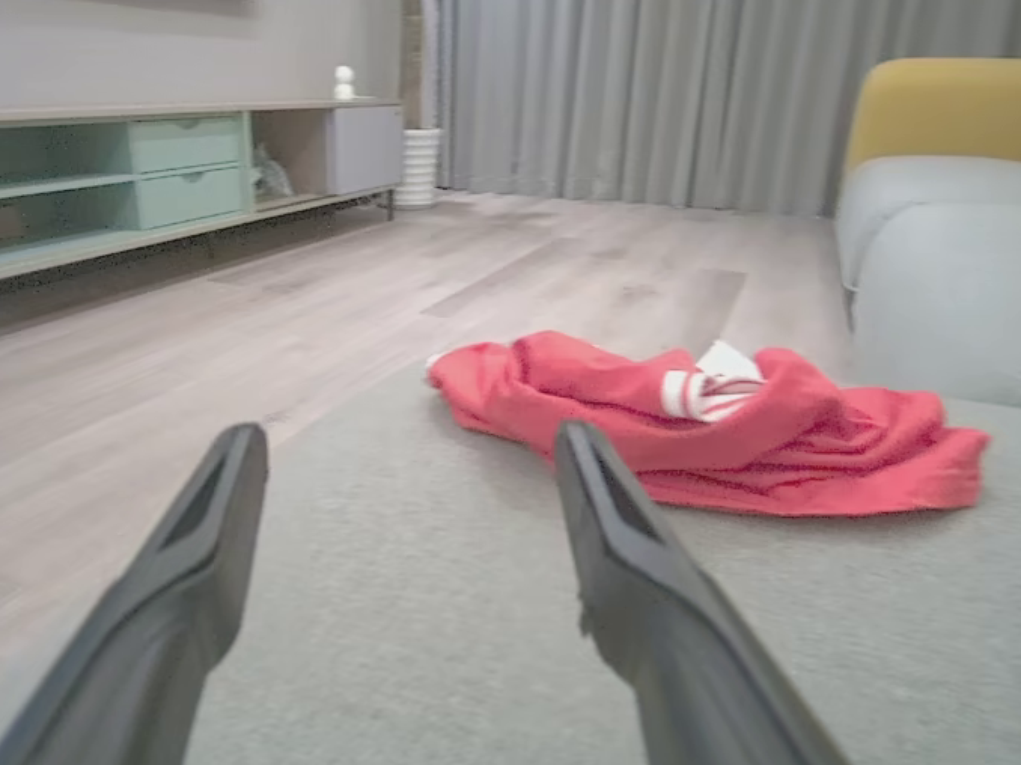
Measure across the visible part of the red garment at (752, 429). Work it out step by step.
Physical span: about 26.0 cm
Edge pixels: (451, 408), (984, 446)
Span in the image = sqrt((984 - 451)^2 + (446 - 408)^2) = 534 px
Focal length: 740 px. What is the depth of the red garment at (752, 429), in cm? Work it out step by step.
Distance from the camera = focal length * physical span / span in the image = 740 * 26.0 / 534 = 36.0 cm
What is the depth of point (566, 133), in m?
3.785
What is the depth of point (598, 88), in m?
3.651
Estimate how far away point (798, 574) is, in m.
0.292
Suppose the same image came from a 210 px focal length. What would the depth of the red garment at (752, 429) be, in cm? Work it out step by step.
Distance from the camera = focal length * physical span / span in the image = 210 * 26.0 / 534 = 10.2 cm
